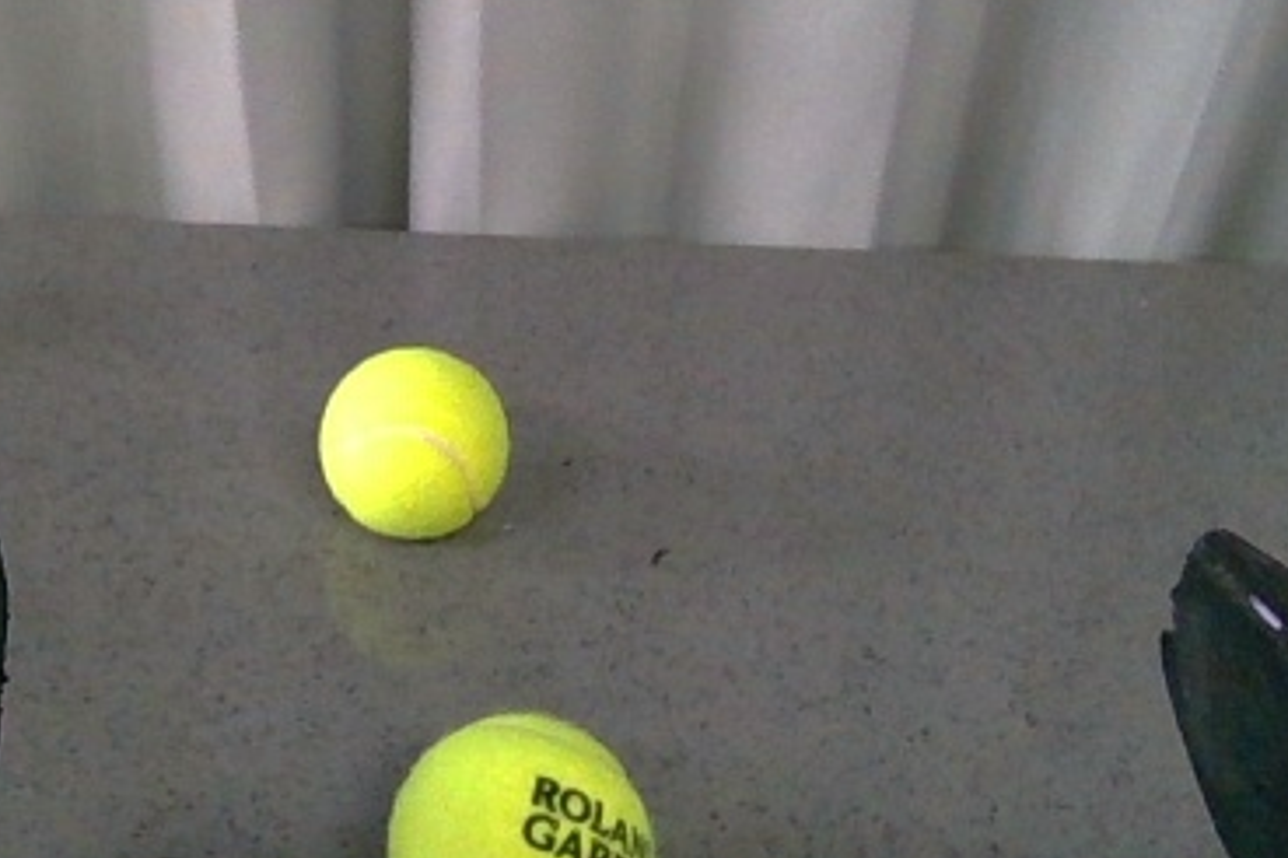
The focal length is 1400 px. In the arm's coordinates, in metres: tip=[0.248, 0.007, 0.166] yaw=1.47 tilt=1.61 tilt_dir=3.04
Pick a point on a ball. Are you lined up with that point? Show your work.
Ball: pixel (523, 852)
Spot straight below the gripper: below the image
Offset right in the image ≈ 0.005 m
Offset up in the image ≈ 0.148 m
Image right, in the arm's axes = (cos(yaw), sin(yaw)) = (cos(1.47), sin(1.47)) = (0.101, 0.995)
Image up, in the arm's axes = (-sin(yaw), cos(yaw)) = (-0.995, 0.101)
Move = offset right * image right + offset up * image up = 0.005 * (0.101, 0.995) + 0.148 * (-0.995, 0.101) = (-0.147, 0.020) m
New position = tip + move = (0.248, 0.007) + (-0.147, 0.020) = (0.101, 0.027) m
Distance to move = sqrt((-0.147)^2 + 0.020^2) = 0.148 m
Lined up (within 0.02 m)? 0.148 >= 0.02, so no
